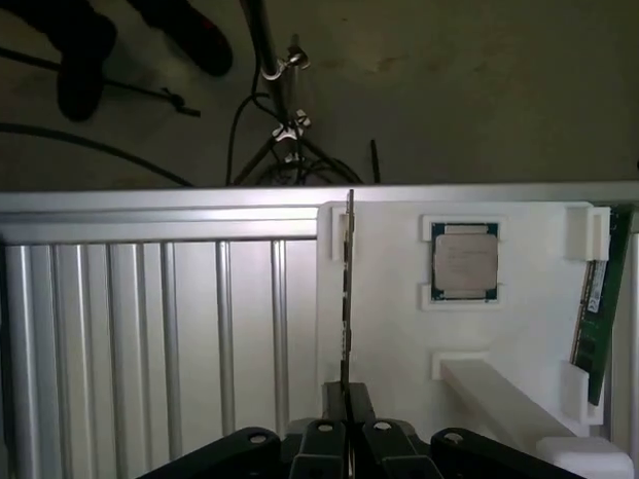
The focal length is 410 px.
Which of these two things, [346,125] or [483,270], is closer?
[483,270]

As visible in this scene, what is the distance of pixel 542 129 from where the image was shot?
1158 millimetres

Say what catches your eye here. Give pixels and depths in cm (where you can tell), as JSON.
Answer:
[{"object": "ribbed table", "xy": [141, 331], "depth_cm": 28.5}, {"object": "green ram", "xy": [594, 300], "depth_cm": 27.1}, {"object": "plastic holder", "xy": [398, 300], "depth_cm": 27.9}, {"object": "cpu", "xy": [465, 261], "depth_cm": 26.7}, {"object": "thin edge-on board", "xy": [347, 290]}]

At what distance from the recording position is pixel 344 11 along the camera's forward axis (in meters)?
1.143

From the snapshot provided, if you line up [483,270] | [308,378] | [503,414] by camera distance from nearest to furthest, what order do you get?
[503,414] → [483,270] → [308,378]

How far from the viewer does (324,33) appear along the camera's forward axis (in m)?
1.143

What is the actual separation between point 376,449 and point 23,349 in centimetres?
29.5

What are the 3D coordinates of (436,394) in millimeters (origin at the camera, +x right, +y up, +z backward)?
(82, -108, -281)

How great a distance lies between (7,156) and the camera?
3.732 ft

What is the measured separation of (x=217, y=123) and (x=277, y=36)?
0.979ft

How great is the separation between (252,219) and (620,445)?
316 mm

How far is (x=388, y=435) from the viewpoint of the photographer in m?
0.103

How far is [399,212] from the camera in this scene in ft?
0.913

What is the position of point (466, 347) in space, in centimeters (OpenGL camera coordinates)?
(10.2, -7.5, -28.0)

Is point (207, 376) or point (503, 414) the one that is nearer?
point (503, 414)

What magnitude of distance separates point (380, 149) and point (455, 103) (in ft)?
0.828

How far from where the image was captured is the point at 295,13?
1140 mm

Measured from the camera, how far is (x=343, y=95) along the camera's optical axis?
3.757 ft
